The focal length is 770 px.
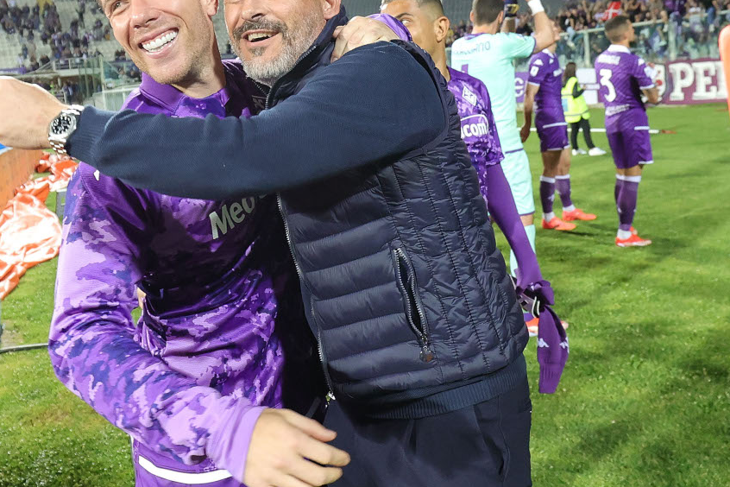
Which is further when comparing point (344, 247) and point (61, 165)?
point (61, 165)

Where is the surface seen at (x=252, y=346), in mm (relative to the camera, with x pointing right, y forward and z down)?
(-271, 1869, 247)

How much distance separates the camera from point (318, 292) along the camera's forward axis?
5.23 feet

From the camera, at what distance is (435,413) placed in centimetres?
160

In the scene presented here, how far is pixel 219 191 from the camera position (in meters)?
1.28

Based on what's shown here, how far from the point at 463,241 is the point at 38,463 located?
3693 millimetres

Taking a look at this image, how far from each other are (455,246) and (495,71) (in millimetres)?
4918

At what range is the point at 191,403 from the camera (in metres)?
1.31

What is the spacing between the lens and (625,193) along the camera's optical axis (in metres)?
7.88

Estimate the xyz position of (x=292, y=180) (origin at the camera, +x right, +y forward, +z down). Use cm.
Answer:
(-12, 131, -11)

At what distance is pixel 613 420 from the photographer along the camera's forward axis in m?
4.33

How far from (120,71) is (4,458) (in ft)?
74.6

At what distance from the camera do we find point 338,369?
163cm

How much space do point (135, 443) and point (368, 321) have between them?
80 cm

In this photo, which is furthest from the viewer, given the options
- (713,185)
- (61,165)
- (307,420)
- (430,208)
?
(61,165)

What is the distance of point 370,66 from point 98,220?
65cm

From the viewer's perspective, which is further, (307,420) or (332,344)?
(332,344)

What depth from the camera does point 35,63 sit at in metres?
38.2

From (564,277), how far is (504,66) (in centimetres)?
209

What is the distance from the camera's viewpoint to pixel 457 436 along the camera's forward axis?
1.61 meters

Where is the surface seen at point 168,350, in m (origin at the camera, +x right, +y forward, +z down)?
(-0.46, 1.83, 0.25)

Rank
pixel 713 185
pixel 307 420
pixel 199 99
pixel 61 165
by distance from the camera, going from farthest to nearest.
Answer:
pixel 61 165, pixel 713 185, pixel 199 99, pixel 307 420
